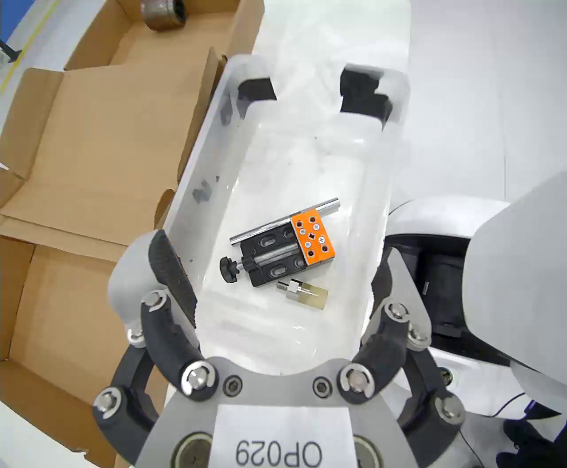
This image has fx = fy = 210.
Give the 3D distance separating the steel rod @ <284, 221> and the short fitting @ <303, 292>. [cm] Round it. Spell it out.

nine centimetres

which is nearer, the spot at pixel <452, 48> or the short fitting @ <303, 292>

the short fitting @ <303, 292>

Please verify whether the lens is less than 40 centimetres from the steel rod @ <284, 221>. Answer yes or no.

yes

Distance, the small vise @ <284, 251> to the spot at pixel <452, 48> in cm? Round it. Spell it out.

one hundred fifty-nine centimetres

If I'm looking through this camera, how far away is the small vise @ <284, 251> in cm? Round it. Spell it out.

twenty-six centimetres

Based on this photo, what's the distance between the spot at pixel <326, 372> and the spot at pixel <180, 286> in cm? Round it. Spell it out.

seven centimetres

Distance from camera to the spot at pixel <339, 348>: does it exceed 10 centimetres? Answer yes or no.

yes

